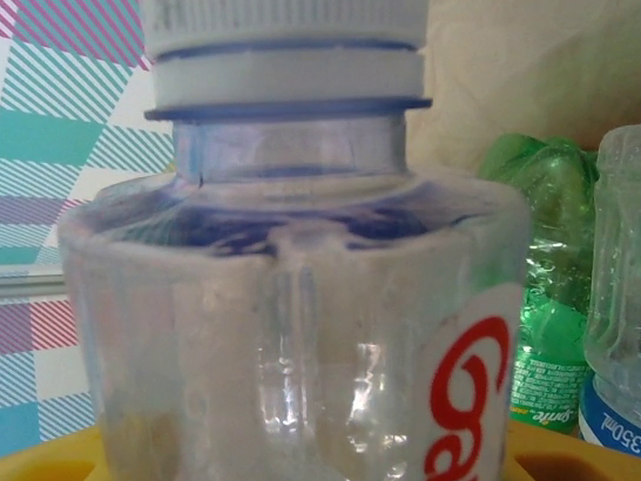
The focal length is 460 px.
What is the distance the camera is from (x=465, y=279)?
0.176 ft

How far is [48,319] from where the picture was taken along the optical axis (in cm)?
81.1

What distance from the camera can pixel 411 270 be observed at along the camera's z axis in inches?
2.00

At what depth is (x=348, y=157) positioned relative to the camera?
0.208ft

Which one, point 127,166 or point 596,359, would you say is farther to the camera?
point 127,166

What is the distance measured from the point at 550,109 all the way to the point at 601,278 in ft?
0.364

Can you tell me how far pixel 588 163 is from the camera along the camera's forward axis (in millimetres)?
151

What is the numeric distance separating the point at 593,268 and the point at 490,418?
0.102 metres

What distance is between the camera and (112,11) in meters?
0.316

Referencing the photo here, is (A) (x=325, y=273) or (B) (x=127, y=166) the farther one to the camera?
(B) (x=127, y=166)

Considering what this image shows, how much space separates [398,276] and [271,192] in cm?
2.1

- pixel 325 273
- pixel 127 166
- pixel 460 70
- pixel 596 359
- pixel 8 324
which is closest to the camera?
pixel 325 273

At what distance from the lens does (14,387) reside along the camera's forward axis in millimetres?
741

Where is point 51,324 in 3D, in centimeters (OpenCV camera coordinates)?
(-49.4, 15.4, 81.1)

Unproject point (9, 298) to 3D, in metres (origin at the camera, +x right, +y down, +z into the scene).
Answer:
(-0.549, 0.102, 0.779)

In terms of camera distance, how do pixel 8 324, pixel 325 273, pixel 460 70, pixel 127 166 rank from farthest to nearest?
pixel 8 324, pixel 127 166, pixel 460 70, pixel 325 273

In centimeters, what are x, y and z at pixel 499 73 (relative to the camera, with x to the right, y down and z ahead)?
(7.4, -6.9, 19.6)

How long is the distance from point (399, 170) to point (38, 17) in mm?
341

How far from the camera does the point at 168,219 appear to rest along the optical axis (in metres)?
0.059

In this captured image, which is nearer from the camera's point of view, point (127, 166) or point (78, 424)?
point (127, 166)

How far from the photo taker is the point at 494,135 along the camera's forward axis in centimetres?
23.5

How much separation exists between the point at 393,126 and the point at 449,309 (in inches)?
1.08
